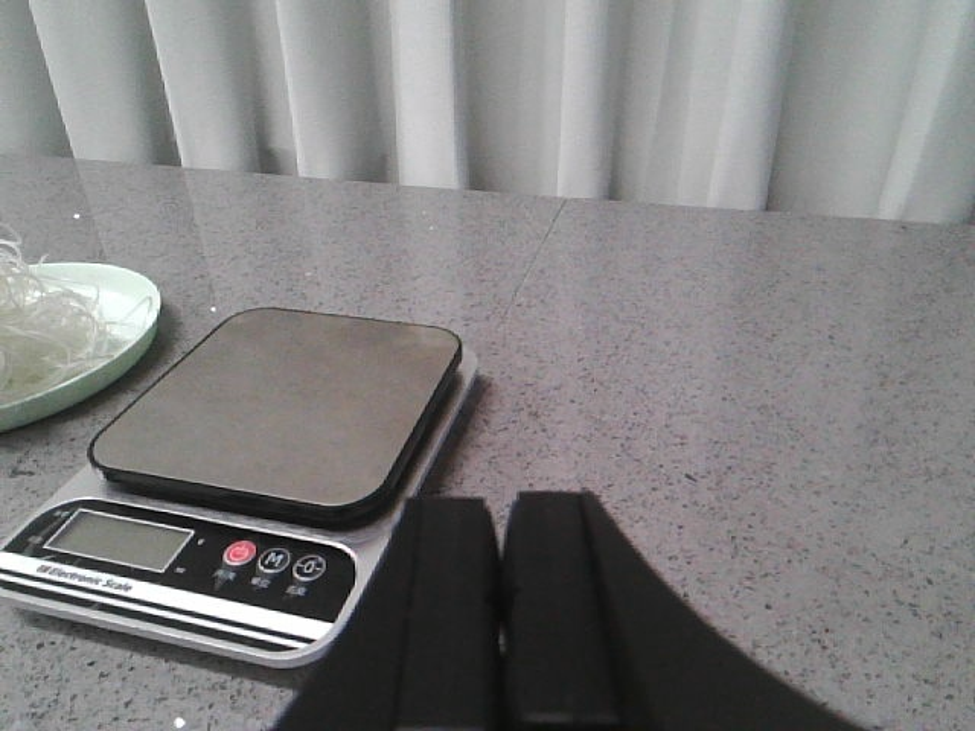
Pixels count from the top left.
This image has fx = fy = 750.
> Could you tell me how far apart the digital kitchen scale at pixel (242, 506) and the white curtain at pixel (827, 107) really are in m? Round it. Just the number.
0.56
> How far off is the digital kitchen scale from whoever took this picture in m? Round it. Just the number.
0.31
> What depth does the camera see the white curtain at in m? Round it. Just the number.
0.62
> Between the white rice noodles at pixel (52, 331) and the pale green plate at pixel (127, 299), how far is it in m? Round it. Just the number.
0.10
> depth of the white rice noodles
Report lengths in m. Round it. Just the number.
0.41
